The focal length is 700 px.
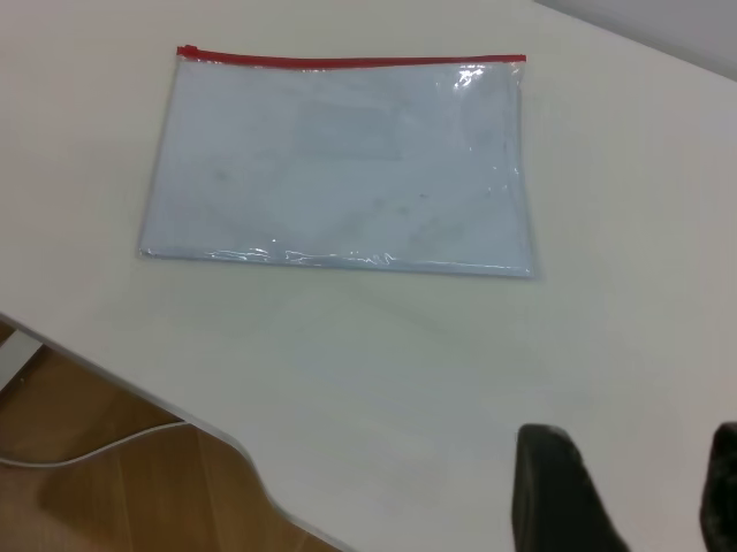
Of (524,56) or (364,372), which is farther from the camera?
(524,56)

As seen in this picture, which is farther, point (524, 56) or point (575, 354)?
point (524, 56)

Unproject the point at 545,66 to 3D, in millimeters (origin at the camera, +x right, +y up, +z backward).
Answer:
(181, 214, -698)

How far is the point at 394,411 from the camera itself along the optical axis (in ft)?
1.630

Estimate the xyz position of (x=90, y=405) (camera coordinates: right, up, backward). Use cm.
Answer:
(-50.7, -23.1, -131.6)

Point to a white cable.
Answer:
(95,452)

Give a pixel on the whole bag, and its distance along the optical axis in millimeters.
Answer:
(346, 162), 613 millimeters

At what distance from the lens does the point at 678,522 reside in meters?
0.470

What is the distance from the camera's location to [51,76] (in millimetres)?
641

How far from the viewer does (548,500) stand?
0.320 feet

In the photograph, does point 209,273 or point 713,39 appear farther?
point 713,39

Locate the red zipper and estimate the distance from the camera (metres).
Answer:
[346,61], 0.678 metres

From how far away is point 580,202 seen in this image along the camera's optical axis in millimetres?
609

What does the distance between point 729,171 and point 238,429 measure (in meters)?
0.490

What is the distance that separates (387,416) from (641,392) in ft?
0.622

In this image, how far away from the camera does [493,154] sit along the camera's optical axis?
2.069 ft

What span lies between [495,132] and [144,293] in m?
0.341

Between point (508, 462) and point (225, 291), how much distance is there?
0.243 m

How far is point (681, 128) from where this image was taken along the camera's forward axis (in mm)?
666

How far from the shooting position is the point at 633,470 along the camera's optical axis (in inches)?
19.17
